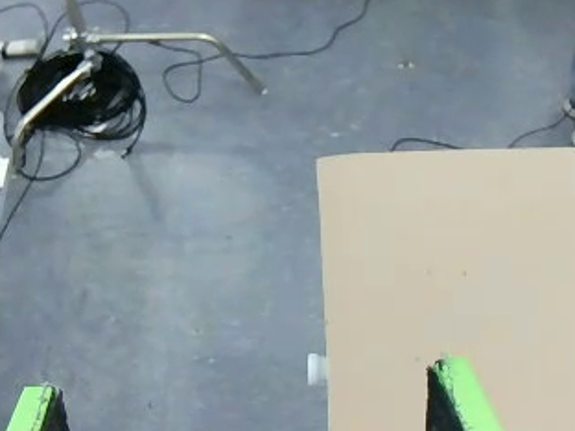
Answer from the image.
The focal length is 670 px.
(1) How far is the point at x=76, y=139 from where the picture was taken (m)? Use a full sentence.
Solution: Looking through the camera, the point at x=76, y=139 is about 1.911 m away.
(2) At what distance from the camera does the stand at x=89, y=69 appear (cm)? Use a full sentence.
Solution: Measured from the camera, the stand at x=89, y=69 is 189.3 cm away.
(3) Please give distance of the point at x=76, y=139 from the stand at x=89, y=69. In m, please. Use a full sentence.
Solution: The direct distance between the point at x=76, y=139 and the stand at x=89, y=69 works out to 0.214 m.
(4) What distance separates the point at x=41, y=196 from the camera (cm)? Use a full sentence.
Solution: From the lens, the point at x=41, y=196 is about 179.7 cm away.
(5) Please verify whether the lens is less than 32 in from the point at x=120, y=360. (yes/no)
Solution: No.
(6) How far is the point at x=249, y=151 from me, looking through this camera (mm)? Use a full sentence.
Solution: The point at x=249, y=151 is at a depth of 1844 mm.
